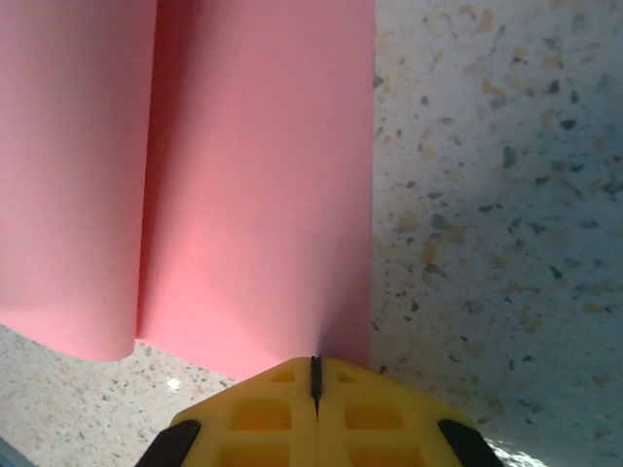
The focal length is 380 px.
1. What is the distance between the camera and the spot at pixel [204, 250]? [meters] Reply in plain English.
From where the picture was taken, the spot at pixel [204, 250] is about 0.102 m away.
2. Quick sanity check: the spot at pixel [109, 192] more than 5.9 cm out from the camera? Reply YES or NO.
YES
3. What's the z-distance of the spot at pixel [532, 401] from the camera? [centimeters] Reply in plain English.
The spot at pixel [532, 401] is at a depth of 7.2 cm.
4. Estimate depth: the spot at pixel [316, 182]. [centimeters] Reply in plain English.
The spot at pixel [316, 182] has a depth from the camera of 8.0 cm.
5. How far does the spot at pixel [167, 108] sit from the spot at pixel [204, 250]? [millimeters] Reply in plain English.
Straight-line distance, the spot at pixel [204, 250] to the spot at pixel [167, 108]: 37 mm.
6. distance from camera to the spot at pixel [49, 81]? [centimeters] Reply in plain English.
The spot at pixel [49, 81] is at a depth of 7.3 cm.
